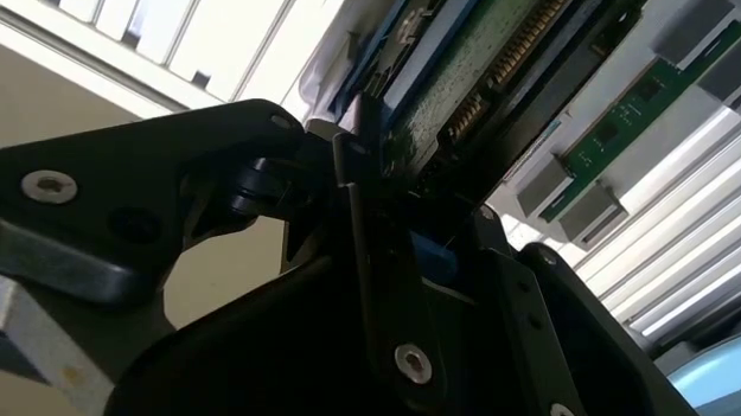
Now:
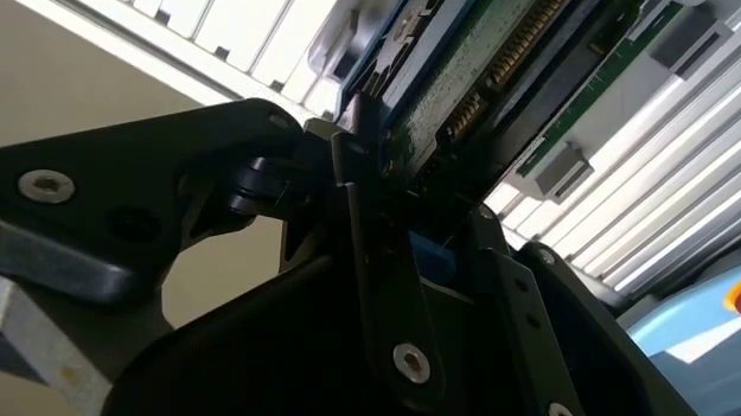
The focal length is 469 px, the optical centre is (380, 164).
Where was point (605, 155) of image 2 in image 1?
[638, 194]
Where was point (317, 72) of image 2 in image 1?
[309, 104]
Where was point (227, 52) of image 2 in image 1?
[206, 79]
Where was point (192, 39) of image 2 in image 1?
[166, 65]
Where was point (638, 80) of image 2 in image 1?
[681, 112]
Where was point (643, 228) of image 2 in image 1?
[676, 270]
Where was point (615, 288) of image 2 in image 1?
[643, 333]
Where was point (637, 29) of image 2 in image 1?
[687, 56]
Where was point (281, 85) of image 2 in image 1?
hidden
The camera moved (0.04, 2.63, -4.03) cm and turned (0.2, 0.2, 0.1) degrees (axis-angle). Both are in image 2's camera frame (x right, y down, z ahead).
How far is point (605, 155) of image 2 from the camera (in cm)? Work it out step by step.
Match in image 1: (638, 194)
Lens distortion: small
Corrected for the turn = (638, 194) rotated by (-0.2, -0.2, -0.1) degrees = (636, 195)
Parallax in y = 195 − 155 = 40 px
Pixels from centre = 195 − 164 = 31 px
Depth = (focal length × move down − pixels from centre × move ahead) / parallax = (469 × 2.63 − 31 × (-4.03)) / 40 = (1233.47 − (-124.93)) / 40 = 1358.4 / 40 = 34.0 cm
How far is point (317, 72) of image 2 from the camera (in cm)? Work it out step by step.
Match in image 1: (309, 104)
Lens distortion: small
Corrected for the turn = (309, 104) rotated by (-0.2, -0.2, -0.1) degrees = (307, 106)
Parallax in y = 106 − 72 = 34 px
Pixels from centre = 106 − 164 = -58 px
Depth = (focal length × move down − pixels from centre × move ahead) / parallax = (469 × 2.63 − (-58) × (-4.03)) / 34 = (1233.47 − 233.74) / 34 = 999.73 / 34 = 29.4 cm
